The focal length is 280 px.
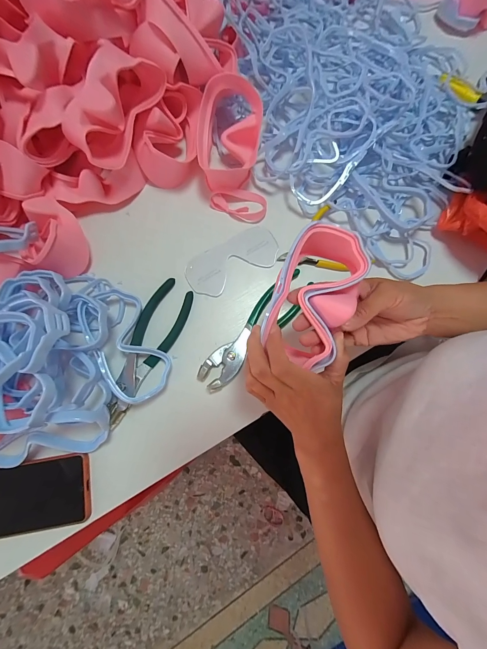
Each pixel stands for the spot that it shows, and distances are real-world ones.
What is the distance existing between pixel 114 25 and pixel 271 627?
5.170 ft

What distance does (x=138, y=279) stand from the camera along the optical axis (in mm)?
405

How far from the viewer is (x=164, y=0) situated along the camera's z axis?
340 millimetres

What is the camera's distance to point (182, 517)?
40.96 inches

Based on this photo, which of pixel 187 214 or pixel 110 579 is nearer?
pixel 187 214

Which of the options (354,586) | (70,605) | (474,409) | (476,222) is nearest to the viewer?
(474,409)

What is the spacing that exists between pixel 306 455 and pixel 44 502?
1.167 feet

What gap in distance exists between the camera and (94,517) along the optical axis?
334 mm

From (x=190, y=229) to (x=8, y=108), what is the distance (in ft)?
0.848

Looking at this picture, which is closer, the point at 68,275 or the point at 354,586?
the point at 354,586

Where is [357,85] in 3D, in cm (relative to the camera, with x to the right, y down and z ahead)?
(16.6, -35.1, 41.3)

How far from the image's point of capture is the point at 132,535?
102.2 cm

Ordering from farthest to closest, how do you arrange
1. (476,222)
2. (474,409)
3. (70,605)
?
(70,605), (476,222), (474,409)

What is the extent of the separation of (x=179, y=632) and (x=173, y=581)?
0.157m

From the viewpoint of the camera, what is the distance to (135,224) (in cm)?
42.2

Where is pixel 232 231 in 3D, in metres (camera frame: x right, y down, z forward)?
(-0.016, -0.139, 0.418)

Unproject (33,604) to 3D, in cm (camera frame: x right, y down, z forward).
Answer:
(-73.0, 97.0, 97.6)

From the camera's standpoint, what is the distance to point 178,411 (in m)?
0.364

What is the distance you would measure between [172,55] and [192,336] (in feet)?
1.182

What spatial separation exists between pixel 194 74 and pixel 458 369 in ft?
1.585

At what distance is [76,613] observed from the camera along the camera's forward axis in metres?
0.975

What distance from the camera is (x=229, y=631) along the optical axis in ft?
3.180

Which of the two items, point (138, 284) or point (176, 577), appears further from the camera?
point (176, 577)
